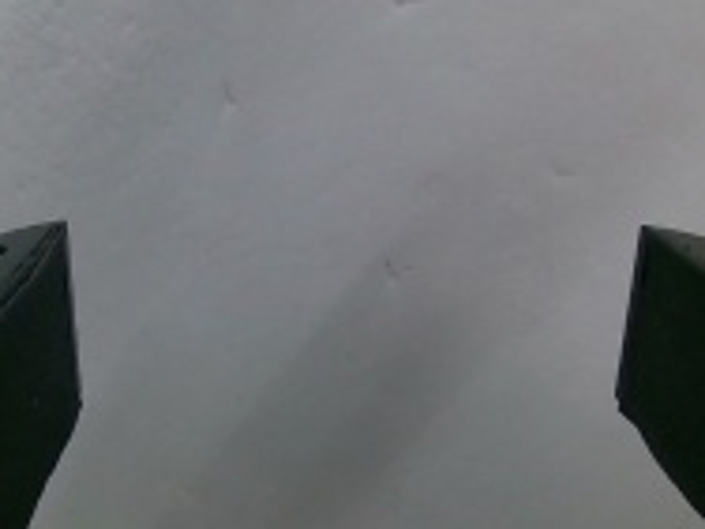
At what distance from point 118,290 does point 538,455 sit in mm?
90

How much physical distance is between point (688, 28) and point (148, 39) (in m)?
0.103

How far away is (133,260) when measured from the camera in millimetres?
161

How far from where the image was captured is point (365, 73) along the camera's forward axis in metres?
0.157

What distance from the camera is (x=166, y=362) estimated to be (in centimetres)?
16.4

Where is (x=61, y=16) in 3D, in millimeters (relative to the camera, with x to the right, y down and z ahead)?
(-58, -49, 154)

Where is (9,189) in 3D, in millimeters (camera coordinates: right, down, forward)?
(-70, -15, 158)

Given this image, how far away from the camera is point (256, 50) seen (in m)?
0.156

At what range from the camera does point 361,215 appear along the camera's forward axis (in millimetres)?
161

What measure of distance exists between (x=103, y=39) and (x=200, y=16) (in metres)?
0.020

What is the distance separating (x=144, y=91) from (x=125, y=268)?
0.035 metres

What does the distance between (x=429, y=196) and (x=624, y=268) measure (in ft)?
0.132

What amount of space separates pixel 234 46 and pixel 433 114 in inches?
1.60

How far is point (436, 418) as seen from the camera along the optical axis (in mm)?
166

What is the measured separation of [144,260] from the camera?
0.528ft

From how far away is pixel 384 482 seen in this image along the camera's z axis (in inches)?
6.61

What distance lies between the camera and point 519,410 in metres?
0.166

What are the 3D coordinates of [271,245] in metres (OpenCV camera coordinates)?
(-0.016, -0.004, 0.161)
